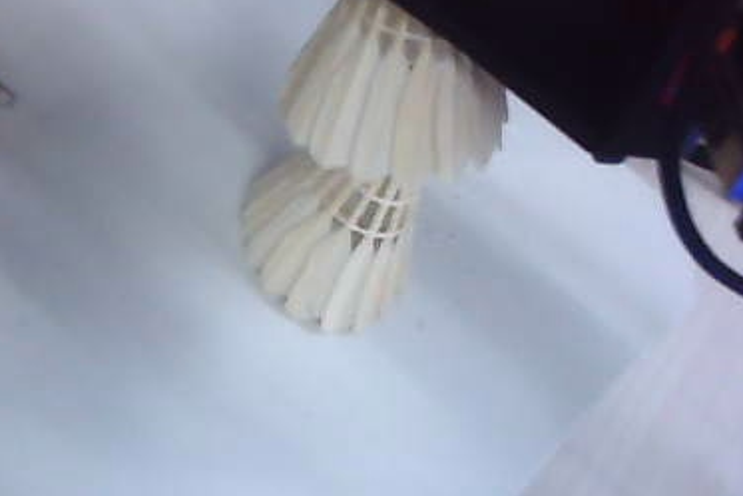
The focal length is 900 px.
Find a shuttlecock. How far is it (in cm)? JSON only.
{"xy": [329, 234], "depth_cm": 29.0}
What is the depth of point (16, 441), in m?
0.25
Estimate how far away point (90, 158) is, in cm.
30.6
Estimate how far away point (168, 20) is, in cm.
34.8
